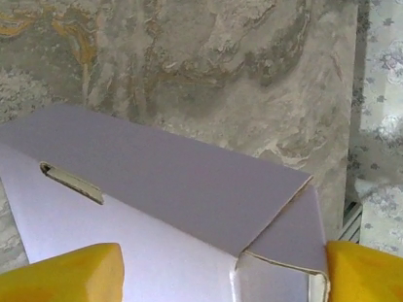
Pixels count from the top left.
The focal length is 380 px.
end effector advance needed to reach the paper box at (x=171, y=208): 1.7 centimeters
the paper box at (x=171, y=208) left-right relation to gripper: Left
